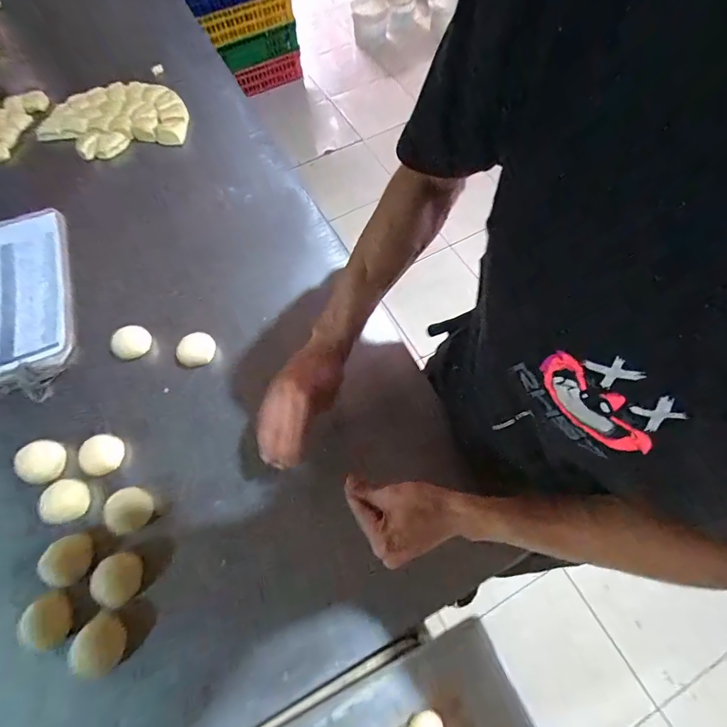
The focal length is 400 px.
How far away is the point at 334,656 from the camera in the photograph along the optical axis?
17.61 inches

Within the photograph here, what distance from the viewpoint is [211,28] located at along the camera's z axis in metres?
1.948

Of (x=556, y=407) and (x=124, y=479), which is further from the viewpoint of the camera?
(x=124, y=479)

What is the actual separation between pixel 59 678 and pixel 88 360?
400mm

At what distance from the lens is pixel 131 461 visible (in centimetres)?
55.1

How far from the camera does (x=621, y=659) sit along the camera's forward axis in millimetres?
1169

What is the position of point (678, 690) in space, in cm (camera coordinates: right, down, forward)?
(88.8, 92.0, 111.6)

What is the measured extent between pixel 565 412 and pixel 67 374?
26.40 inches

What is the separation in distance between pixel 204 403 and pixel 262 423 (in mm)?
185

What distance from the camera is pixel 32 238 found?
2.381 ft

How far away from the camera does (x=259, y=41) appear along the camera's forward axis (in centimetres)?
215.7

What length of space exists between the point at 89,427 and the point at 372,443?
411mm

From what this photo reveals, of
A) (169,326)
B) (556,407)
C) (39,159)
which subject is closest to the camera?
(556,407)

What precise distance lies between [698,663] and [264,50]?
322.0cm

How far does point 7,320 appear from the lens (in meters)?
0.661

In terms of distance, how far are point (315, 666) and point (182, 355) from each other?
0.440 metres

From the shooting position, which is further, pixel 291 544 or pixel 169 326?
pixel 169 326

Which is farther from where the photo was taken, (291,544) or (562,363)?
(291,544)

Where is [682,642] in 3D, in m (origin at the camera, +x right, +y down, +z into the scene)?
(0.958, 0.837, 1.190)

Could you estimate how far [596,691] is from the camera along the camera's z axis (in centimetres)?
112.4

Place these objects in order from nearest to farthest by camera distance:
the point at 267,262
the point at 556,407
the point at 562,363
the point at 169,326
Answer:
1. the point at 562,363
2. the point at 556,407
3. the point at 169,326
4. the point at 267,262

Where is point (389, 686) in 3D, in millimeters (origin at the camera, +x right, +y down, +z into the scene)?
(29, 360, 442)

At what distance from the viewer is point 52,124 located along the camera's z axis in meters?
0.831
